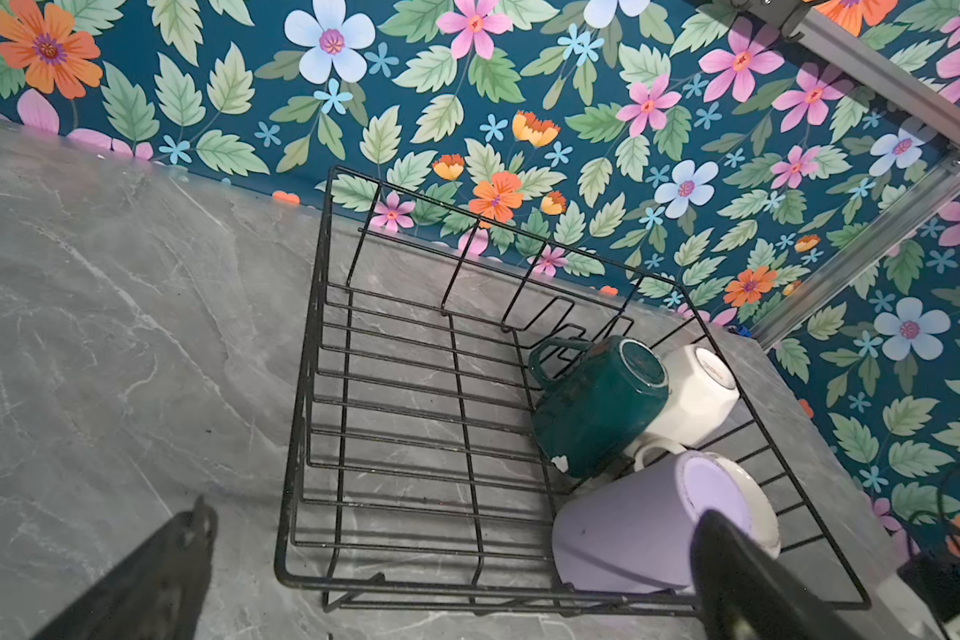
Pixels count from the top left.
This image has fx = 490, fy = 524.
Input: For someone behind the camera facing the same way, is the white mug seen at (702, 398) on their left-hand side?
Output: No.
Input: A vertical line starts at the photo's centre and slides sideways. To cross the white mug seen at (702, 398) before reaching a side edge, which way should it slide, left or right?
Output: Right.
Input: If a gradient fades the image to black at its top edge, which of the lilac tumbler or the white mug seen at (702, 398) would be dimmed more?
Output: The white mug.
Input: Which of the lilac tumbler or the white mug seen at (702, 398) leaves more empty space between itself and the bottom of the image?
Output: The white mug.
